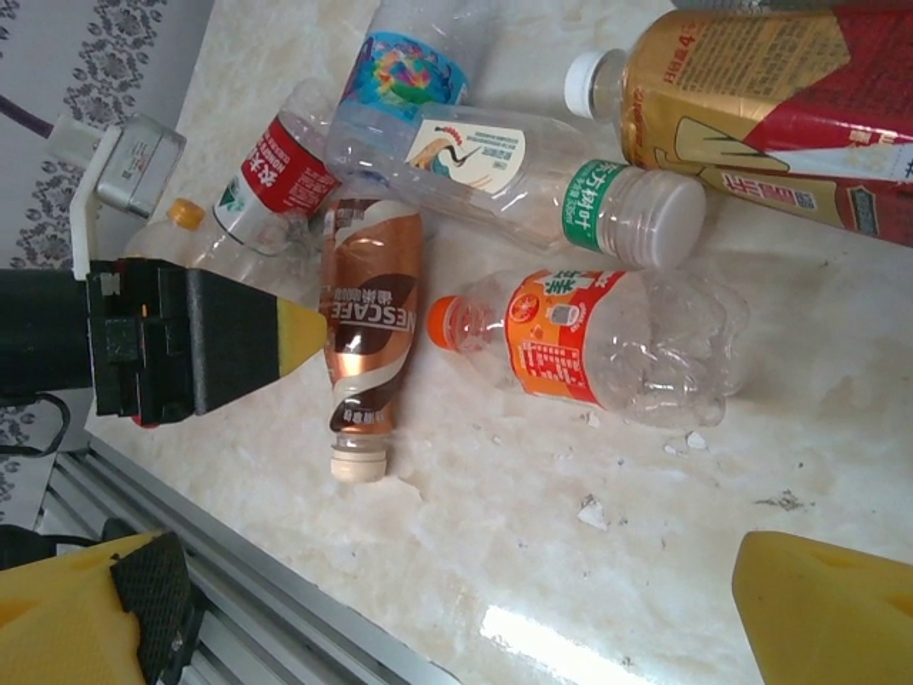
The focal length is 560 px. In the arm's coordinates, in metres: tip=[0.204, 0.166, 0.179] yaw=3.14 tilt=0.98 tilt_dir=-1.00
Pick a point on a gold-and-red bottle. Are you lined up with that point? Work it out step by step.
Gold-and-red bottle: pixel (771, 100)
Where the gripper would land if lowered straight down: (729, 542)
Gap right in the image: about 0.051 m
Gap up in the image: about 0.139 m
Image right, in the arm's axes = (cos(yaw), sin(yaw)) = (cos(3.14), sin(3.14)) = (-1.000, 0.002)
Image up, in the arm's axes = (-sin(yaw), cos(yaw)) = (-0.002, -1.000)
Move = gap right * image right + gap up * image up = 0.051 * (-1.000, 0.002) + 0.139 * (-0.002, -1.000) = (-0.051, -0.139) m
New position = tip + move = (0.204, 0.166) + (-0.051, -0.139) = (0.153, 0.027) m
Distance to move = sqrt((-0.051)^2 + (-0.139)^2) = 0.148 m
Lined up (within 0.02 m)? 0.148 >= 0.02, so no
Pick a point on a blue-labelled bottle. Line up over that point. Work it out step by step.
Blue-labelled bottle: pixel (407, 64)
Where the gripper would land if lowered straight down: (729, 542)
Gap right in the image: about -0.116 m
Gap up in the image: about 0.259 m
Image right, in the arm's axes = (cos(yaw), sin(yaw)) = (cos(3.14), sin(3.14)) = (-1.000, 0.002)
Image up, in the arm's axes = (-sin(yaw), cos(yaw)) = (-0.002, -1.000)
Move = gap right * image right + gap up * image up = -0.116 * (-1.000, 0.002) + 0.259 * (-0.002, -1.000) = (0.115, -0.259) m
New position = tip + move = (0.204, 0.166) + (0.115, -0.259) = (0.319, -0.093) m
Distance to move = sqrt(0.115^2 + (-0.259)^2) = 0.283 m
Lined up already (within 0.02 m)? 0.283 >= 0.02, so no
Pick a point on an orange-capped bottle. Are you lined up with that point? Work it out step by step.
Orange-capped bottle: pixel (599, 344)
Where the gripper would land if lowered straight down: (729, 542)
Gap right in the image: about -0.020 m
Gap up in the image: about 0.071 m
Image right, in the arm's axes = (cos(yaw), sin(yaw)) = (cos(3.14), sin(3.14)) = (-1.000, 0.002)
Image up, in the arm's axes = (-sin(yaw), cos(yaw)) = (-0.002, -1.000)
Move = gap right * image right + gap up * image up = -0.020 * (-1.000, 0.002) + 0.071 * (-0.002, -1.000) = (0.020, -0.071) m
New position = tip + move = (0.204, 0.166) + (0.020, -0.071) = (0.224, 0.095) m
Distance to move = sqrt(0.020^2 + (-0.071)^2) = 0.074 m
Lined up (within 0.02 m)? 0.074 >= 0.02, so no
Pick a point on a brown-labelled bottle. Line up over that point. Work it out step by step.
Brown-labelled bottle: pixel (364, 336)
Where the gripper would land if lowered straight down: (729, 542)
Gap right in the image: about -0.162 m
Gap up in the image: about 0.110 m
Image right, in the arm's axes = (cos(yaw), sin(yaw)) = (cos(3.14), sin(3.14)) = (-1.000, 0.002)
Image up, in the arm's axes = (-sin(yaw), cos(yaw)) = (-0.002, -1.000)
Move = gap right * image right + gap up * image up = -0.162 * (-1.000, 0.002) + 0.110 * (-0.002, -1.000) = (0.162, -0.110) m
New position = tip + move = (0.204, 0.166) + (0.162, -0.110) = (0.366, 0.056) m
Distance to move = sqrt(0.162^2 + (-0.110)^2) = 0.196 m
Lined up already (within 0.02 m)? 0.196 >= 0.02, so no
